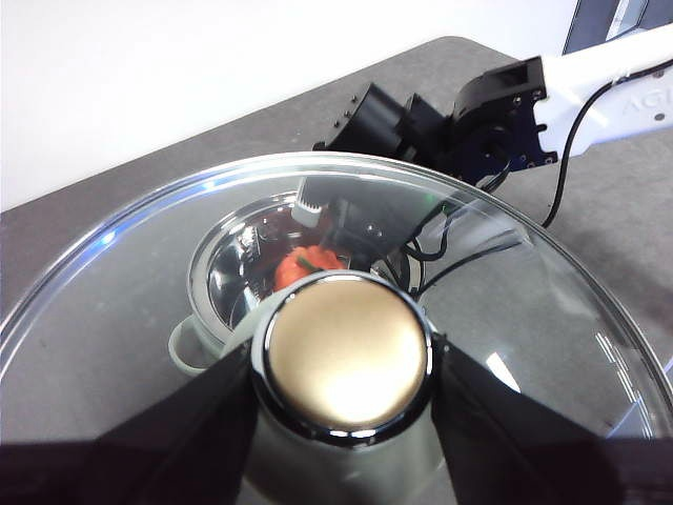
Question: Who's farther from the camera here, point 456,230 or point 306,358?
Answer: point 456,230

Question: Work out whether point 501,230 or point 360,286 is the more distant one.
Answer: point 501,230

Question: Checking: how far is point 86,242 from my camera right now in cm?
Answer: 18.0

Question: Estimate depth: point 228,34. Give it in cm.
Answer: 81.6

